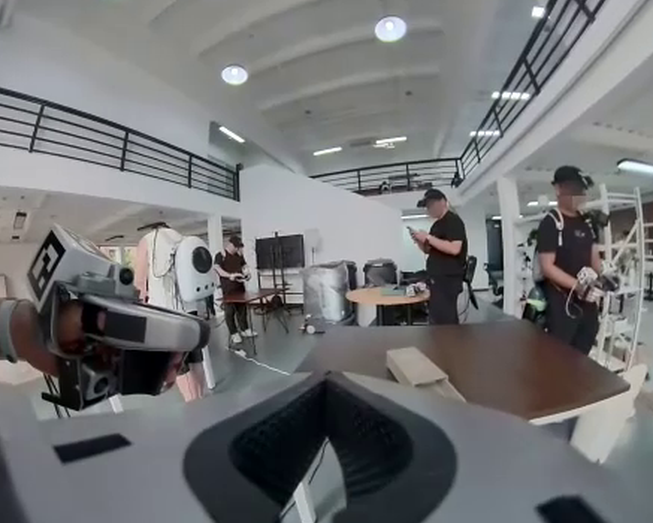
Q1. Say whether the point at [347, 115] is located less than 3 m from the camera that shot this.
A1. No.

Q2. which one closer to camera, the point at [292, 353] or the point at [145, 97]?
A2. the point at [292, 353]

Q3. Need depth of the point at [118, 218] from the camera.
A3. The camera is 4.19 m from the point at [118, 218].

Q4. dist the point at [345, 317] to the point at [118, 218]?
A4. Best guess: 5.58 m.

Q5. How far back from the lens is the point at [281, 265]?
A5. The point at [281, 265] sits about 4.86 m away.

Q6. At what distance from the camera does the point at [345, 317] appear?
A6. 3.31 m, roughly.

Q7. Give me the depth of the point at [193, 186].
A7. I'd estimate 4.49 m.

